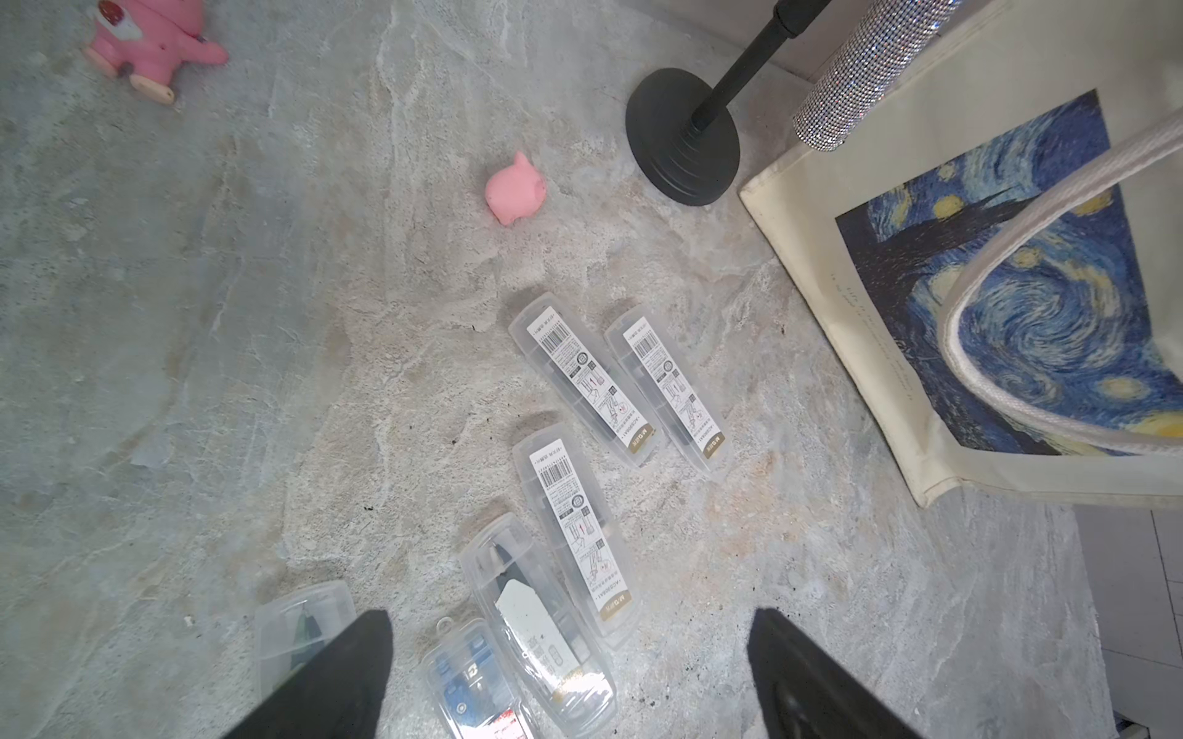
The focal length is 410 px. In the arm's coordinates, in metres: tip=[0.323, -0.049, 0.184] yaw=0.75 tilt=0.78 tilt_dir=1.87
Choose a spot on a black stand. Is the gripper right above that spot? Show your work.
Black stand: at (679, 127)
Spot straight below the gripper: (461, 538)
Gap right in the picture ≈ 0.159 m
Gap up in the picture ≈ 0.306 m
Picture right, in the arm's axes = (cos(yaw), sin(yaw)) = (cos(0.75), sin(0.75)) = (0.732, 0.682)
Picture up, in the arm's axes = (-sin(yaw), cos(yaw)) = (-0.682, 0.732)
Move = gap right · picture right + gap up · picture up = 0.159 · (0.732, 0.682) + 0.306 · (-0.682, 0.732) = (-0.092, 0.332) m
Target = tip + move = (0.323, -0.049) + (-0.092, 0.332) = (0.231, 0.283) m
Length of the move = √((-0.092)² + 0.332²) = 0.345 m
Lined up (within 0.02 m)? 0.345 ≥ 0.02, so no
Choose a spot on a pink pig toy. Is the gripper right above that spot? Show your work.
Pink pig toy: at (515, 191)
Spot straight below the gripper: (461, 538)
Gap right in the picture ≈ 0.019 m
Gap up in the picture ≈ 0.208 m
Picture right, in the arm's axes = (cos(yaw), sin(yaw)) = (cos(0.75), sin(0.75)) = (0.732, 0.682)
Picture up, in the arm's axes = (-sin(yaw), cos(yaw)) = (-0.682, 0.732)
Move = gap right · picture right + gap up · picture up = 0.019 · (0.732, 0.682) + 0.208 · (-0.682, 0.732) = (-0.128, 0.165) m
Target = tip + move = (0.323, -0.049) + (-0.128, 0.165) = (0.195, 0.116) m
Length of the move = √((-0.128)² + 0.165²) = 0.209 m
Lined up (within 0.02 m)? 0.209 ≥ 0.02, so no
